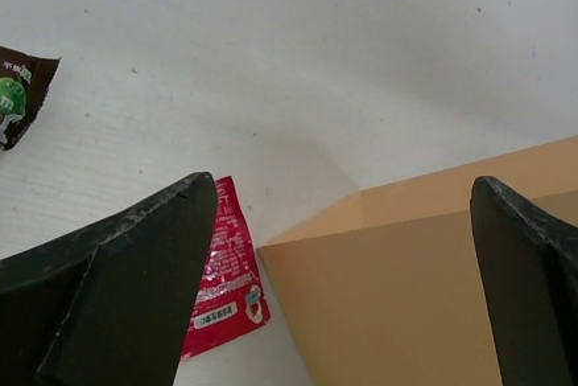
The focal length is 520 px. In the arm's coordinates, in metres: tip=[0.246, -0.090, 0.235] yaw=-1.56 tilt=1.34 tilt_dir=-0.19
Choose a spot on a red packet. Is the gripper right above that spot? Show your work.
Red packet: pixel (230, 308)
Going straight down, the gripper lands at: (110, 262)
Gap right in the image ≈ 0.077 m
Gap up in the image ≈ -0.024 m
Image right, in the arm's axes = (cos(yaw), sin(yaw)) = (cos(-1.56), sin(-1.56)) = (0.011, -1.000)
Image up, in the arm's axes = (-sin(yaw), cos(yaw)) = (1.000, 0.011)
Move = gap right · image right + gap up · image up = 0.077 · (0.011, -1.000) + (-0.024) · (1.000, 0.011) = (-0.023, -0.077) m
New position = tip + move = (0.246, -0.090) + (-0.023, -0.077) = (0.223, -0.167) m
Distance to move = √((-0.023)² + (-0.077)²) = 0.080 m
Lined up (within 0.02 m)? 0.080 ≥ 0.02, so no
